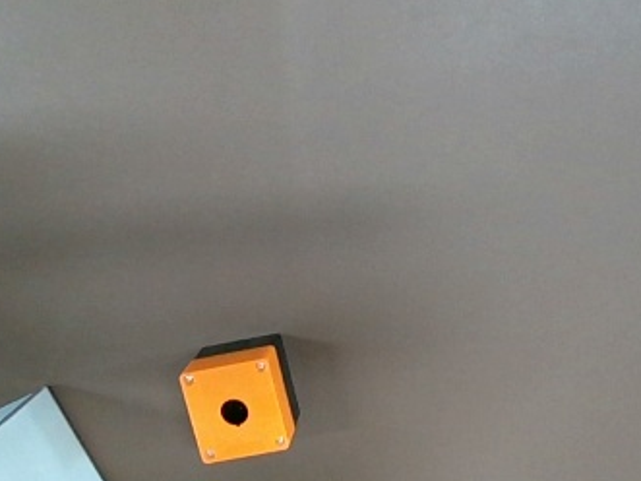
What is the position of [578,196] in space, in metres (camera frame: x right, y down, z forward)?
(0.212, -0.036, 0.597)

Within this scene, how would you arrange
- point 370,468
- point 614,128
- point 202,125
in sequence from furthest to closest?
1. point 370,468
2. point 202,125
3. point 614,128

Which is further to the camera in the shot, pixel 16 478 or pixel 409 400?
pixel 409 400

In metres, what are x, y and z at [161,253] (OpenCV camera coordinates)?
(-0.131, 0.011, 0.651)

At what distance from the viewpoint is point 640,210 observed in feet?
1.945

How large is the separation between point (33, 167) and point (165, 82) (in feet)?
0.437

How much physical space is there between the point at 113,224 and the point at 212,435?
0.194 meters

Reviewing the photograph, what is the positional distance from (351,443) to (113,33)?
1.300ft

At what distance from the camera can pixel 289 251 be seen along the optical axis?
0.637 meters

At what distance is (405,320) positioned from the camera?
0.637 m

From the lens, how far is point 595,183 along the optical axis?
0.593 m

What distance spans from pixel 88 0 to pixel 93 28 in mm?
21

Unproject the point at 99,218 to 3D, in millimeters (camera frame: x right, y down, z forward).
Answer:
(-182, -19, 651)

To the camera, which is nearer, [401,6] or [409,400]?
[401,6]

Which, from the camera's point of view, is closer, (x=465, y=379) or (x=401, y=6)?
(x=401, y=6)

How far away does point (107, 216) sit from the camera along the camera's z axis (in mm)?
650

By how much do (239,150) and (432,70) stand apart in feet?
0.557

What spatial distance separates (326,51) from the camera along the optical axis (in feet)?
1.968

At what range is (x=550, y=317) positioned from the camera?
620mm

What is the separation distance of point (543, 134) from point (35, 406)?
47.8 cm

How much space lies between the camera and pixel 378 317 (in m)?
0.639

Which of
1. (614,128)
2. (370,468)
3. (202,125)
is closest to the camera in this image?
(614,128)

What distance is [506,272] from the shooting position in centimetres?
61.7
